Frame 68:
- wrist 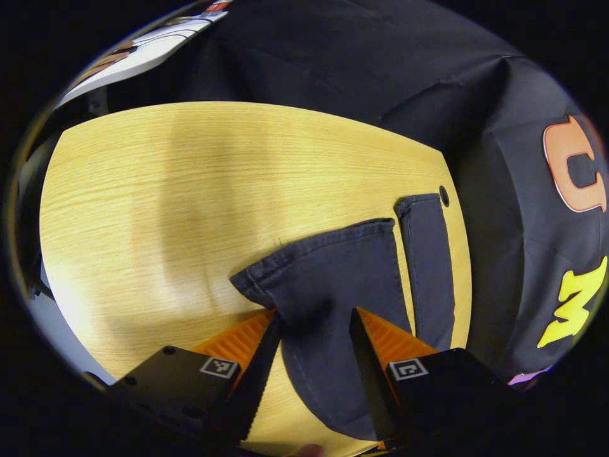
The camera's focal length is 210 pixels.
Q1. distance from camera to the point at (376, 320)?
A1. 12.0 cm

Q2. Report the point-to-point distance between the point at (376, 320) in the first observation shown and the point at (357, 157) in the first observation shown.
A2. 20.8 cm

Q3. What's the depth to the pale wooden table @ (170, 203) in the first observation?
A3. 12.9 cm

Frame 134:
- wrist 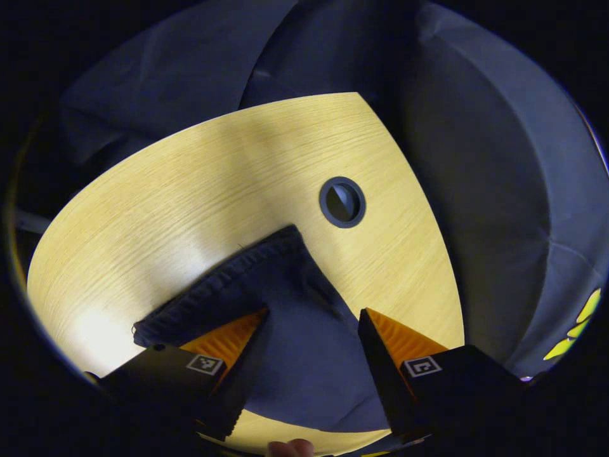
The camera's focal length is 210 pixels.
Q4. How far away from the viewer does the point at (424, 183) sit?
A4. 26.8 cm

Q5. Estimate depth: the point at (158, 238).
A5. 13.3 cm

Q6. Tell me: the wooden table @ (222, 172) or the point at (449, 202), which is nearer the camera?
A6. the wooden table @ (222, 172)

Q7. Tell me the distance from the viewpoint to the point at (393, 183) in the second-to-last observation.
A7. 26.2 cm

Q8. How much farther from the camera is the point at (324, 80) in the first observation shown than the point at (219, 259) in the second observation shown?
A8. 29.2 cm

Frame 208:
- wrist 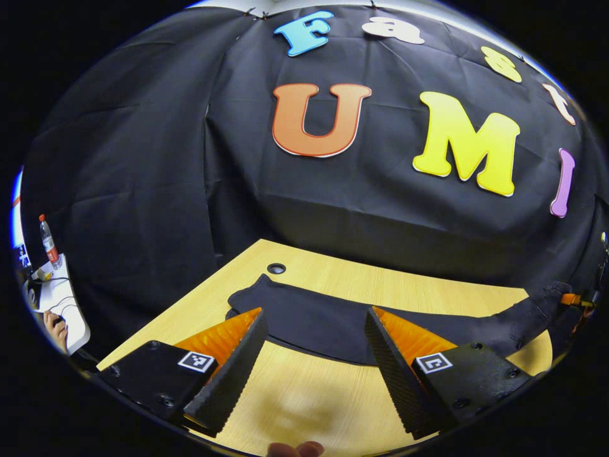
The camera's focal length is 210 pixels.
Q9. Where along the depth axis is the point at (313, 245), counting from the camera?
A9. 67.5 cm

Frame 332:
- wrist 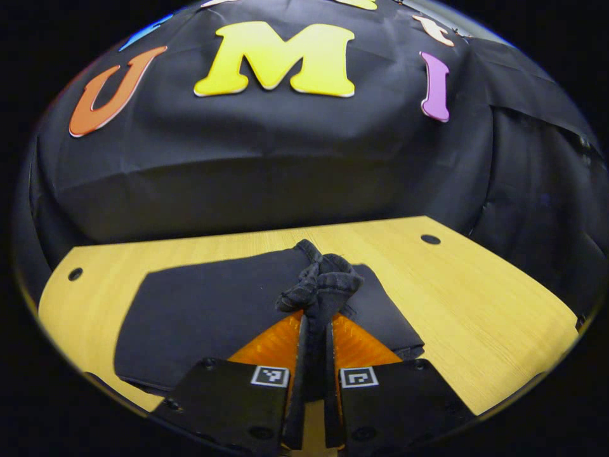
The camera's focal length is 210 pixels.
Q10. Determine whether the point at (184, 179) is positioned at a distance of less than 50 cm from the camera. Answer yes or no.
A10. yes

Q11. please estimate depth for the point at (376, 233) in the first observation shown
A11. 21.7 cm

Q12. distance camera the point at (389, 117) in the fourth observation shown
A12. 39.8 cm

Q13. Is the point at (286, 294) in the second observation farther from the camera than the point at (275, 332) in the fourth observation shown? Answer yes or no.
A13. yes

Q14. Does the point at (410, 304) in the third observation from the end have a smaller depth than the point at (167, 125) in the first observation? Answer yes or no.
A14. no

